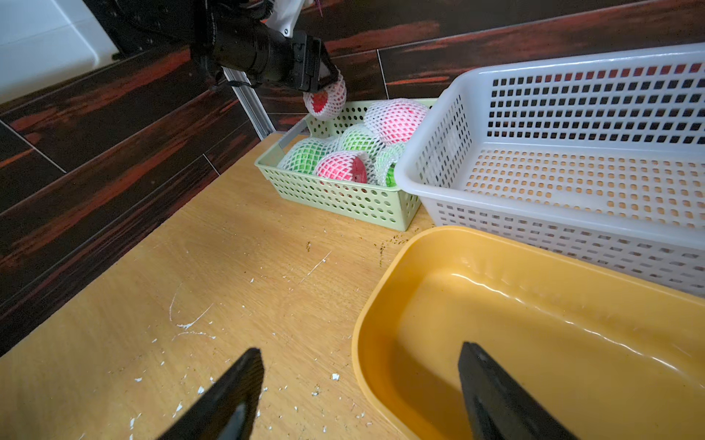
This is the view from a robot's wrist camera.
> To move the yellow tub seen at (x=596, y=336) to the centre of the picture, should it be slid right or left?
left
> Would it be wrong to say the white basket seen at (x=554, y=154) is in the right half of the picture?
no
